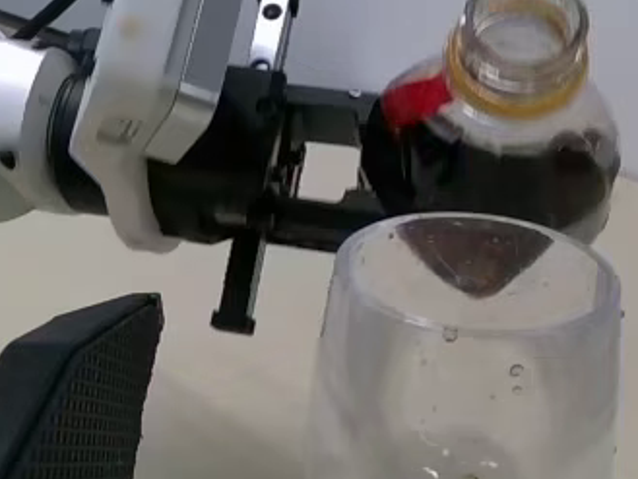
Measured from the camera, the closer of the point at x=483, y=92 and the point at x=255, y=398 is the point at x=483, y=92.
The camera sees the point at x=303, y=235 at a depth of twenty-five centimetres.
Given the point at x=132, y=132 and the point at x=72, y=78, the farther one from the lens is the point at x=72, y=78.
From the viewpoint of this photo, the point at x=291, y=200 is twenty-five centimetres away.
